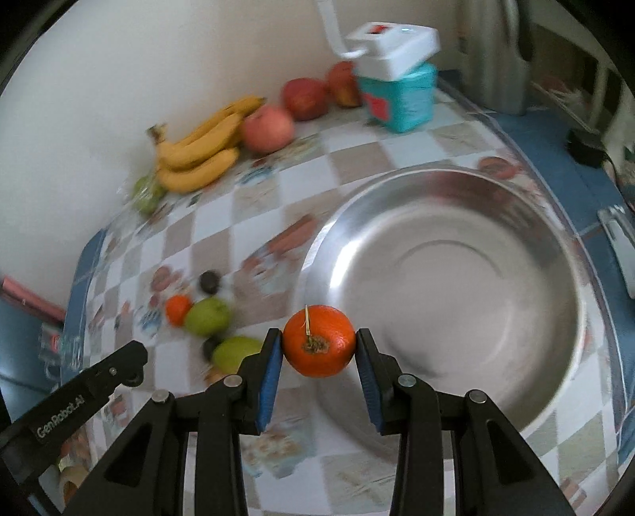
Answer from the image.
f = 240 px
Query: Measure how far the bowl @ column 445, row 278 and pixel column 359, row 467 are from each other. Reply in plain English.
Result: A straight line from the bowl @ column 445, row 278 to pixel column 359, row 467 would be 6.5 inches long.
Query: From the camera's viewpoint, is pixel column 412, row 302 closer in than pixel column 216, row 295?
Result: Yes
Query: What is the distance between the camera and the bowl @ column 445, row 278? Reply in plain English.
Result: Relative to the camera, the bowl @ column 445, row 278 sits at a depth of 7.0 inches.
